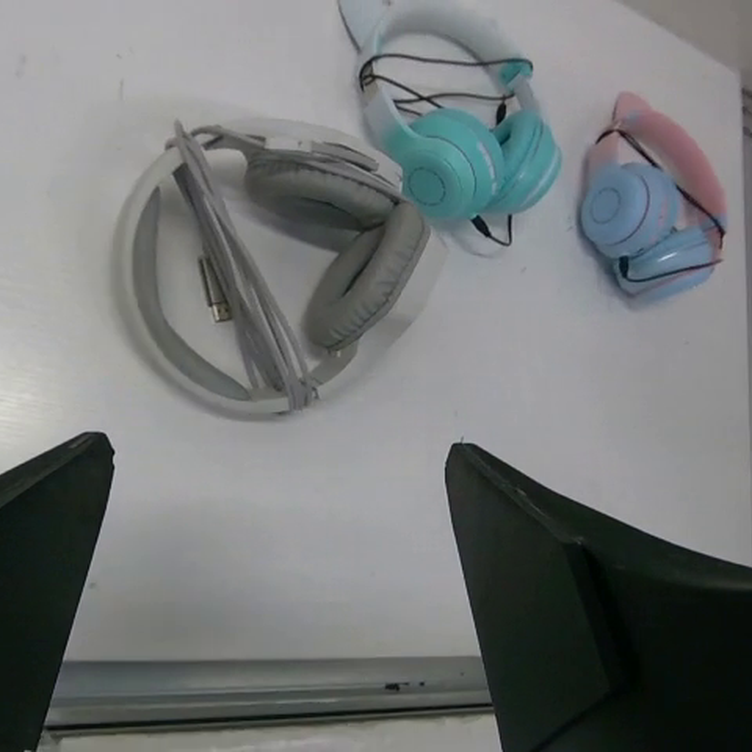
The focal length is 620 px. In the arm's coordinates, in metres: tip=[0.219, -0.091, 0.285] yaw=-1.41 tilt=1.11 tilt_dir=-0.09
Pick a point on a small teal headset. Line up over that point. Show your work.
Small teal headset: at (466, 171)
Where the gripper would land: (102, 470)
Offset right in the image ≈ 0.238 m
Offset up in the image ≈ 0.226 m
Image right, in the arm's axes = (cos(yaw), sin(yaw)) = (cos(-1.41), sin(-1.41)) = (0.160, -0.987)
Image up, in the arm's axes = (-sin(yaw), cos(yaw)) = (0.987, 0.160)
Move = offset right × image right + offset up × image up = 0.238 × (0.160, -0.987) + 0.226 × (0.987, 0.160) = (0.261, -0.199) m
Goal = tip + move = (0.219, -0.091) + (0.261, -0.199) = (0.480, -0.290) m
Distance to move = √(0.261² + (-0.199)²) = 0.328 m
Lined up to begin with (within 0.02 m)? 0.328 ≥ 0.02, so no
